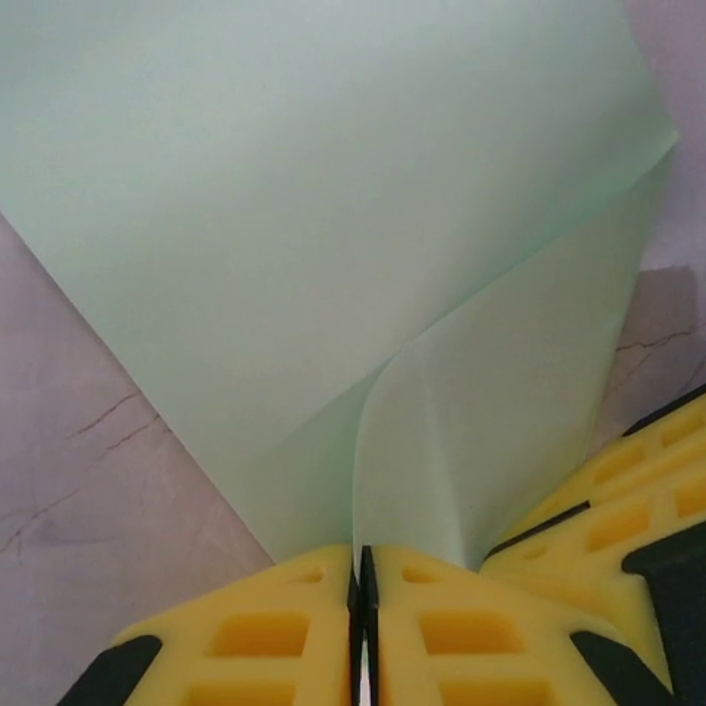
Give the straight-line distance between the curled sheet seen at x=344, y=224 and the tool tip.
2.2 inches
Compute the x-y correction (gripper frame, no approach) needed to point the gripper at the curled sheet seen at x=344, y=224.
left by 0.1 inches; up by 2.0 inches
